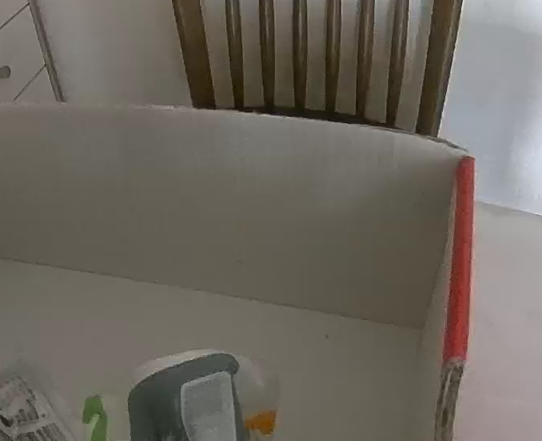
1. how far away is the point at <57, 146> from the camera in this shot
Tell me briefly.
About 0.249 m from the camera.
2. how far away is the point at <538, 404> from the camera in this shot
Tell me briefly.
About 0.244 m from the camera.
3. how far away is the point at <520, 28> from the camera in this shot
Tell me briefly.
About 0.804 m from the camera.
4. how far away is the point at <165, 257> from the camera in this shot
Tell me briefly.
About 0.282 m from the camera.
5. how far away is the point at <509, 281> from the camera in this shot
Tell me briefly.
About 0.297 m from the camera.
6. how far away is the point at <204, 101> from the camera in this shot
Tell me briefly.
About 0.898 m from the camera.
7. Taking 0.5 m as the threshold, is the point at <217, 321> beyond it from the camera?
Nope.
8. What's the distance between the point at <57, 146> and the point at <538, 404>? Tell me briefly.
roughly 0.248 m
